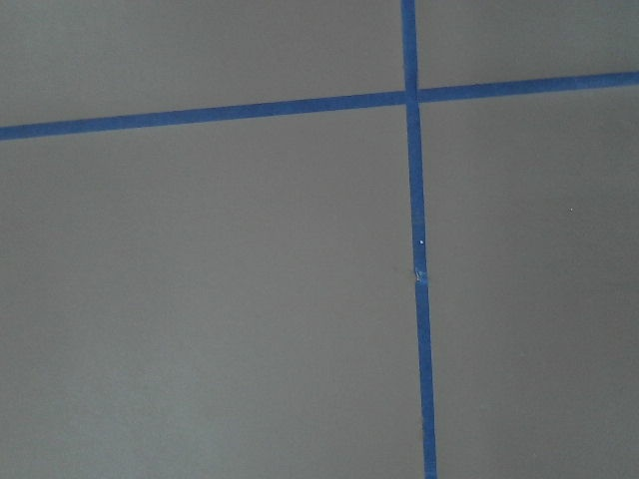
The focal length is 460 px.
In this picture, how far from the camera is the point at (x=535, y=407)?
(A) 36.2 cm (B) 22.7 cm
(A) 36.2 cm
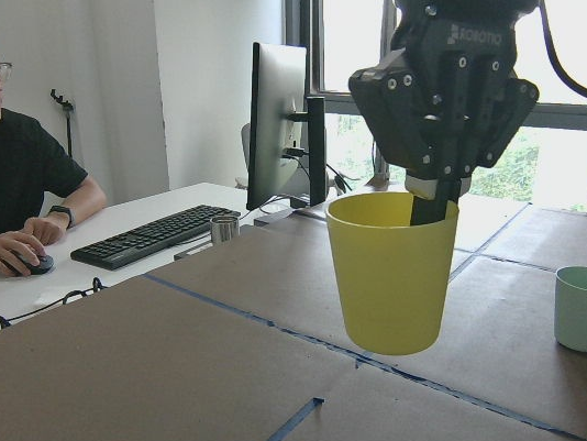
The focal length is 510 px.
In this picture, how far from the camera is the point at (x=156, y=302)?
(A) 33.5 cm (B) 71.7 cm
(B) 71.7 cm
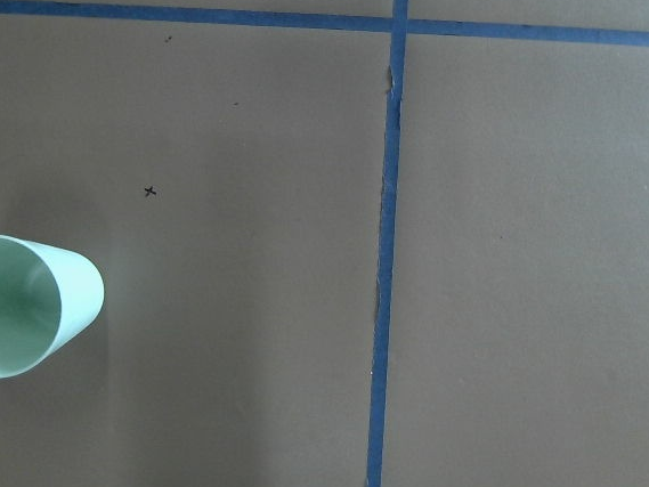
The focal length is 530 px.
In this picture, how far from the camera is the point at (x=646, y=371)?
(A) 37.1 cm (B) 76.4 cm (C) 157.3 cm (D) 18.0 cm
(A) 37.1 cm
